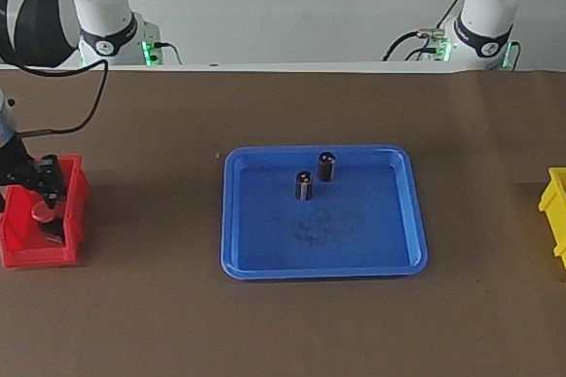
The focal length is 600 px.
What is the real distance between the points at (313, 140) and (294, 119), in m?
0.064
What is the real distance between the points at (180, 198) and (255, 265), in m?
0.192
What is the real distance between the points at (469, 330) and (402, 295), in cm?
11.3
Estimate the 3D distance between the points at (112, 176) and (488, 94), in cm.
75.1
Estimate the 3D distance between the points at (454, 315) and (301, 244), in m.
0.270
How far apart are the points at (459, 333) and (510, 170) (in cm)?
34.5
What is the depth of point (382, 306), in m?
0.943
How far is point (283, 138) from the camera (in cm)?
114.0
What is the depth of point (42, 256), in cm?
94.7
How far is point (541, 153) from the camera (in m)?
1.125
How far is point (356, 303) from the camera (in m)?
0.945
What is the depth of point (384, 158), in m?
1.104
